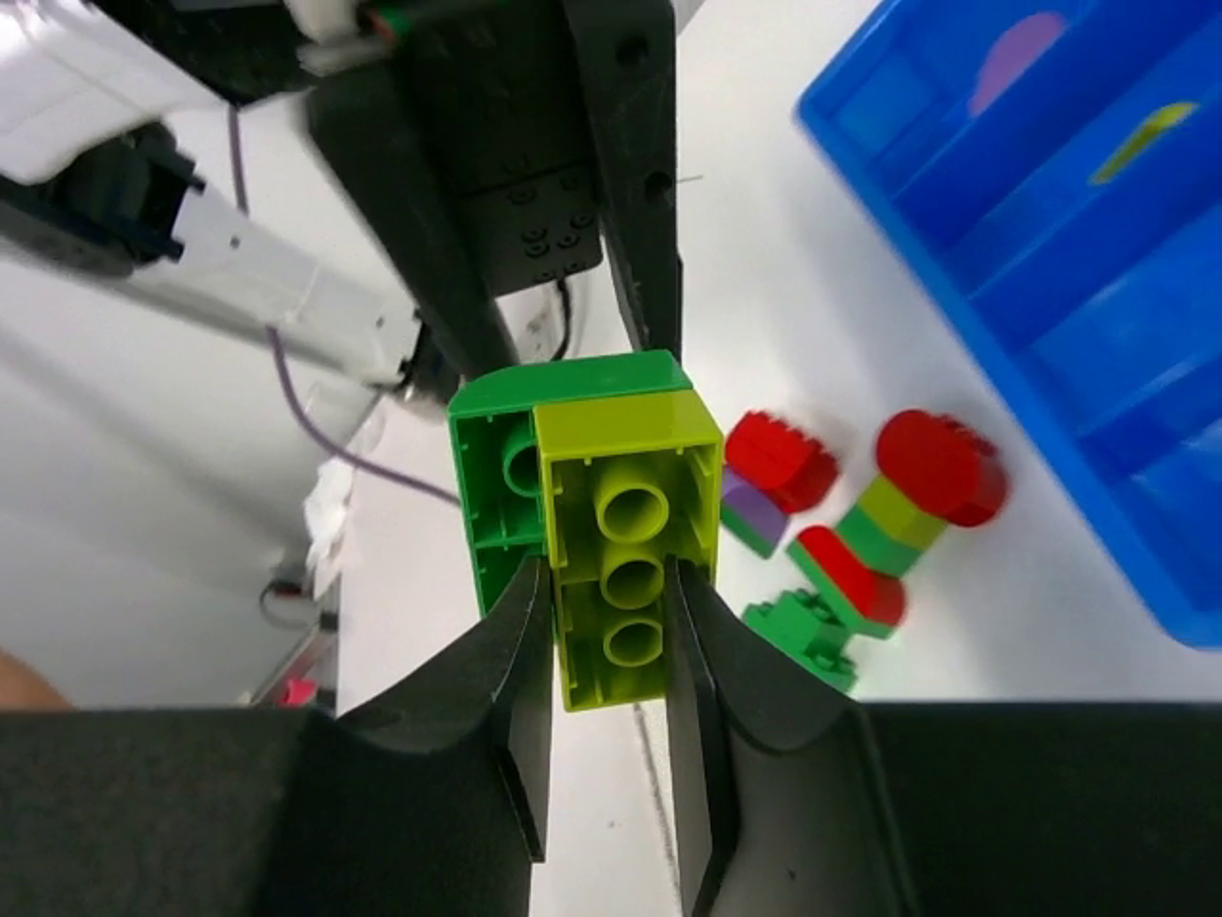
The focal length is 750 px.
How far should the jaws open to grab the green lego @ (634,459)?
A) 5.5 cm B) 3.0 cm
B) 3.0 cm
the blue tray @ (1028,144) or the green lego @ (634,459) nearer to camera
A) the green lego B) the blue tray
A) the green lego
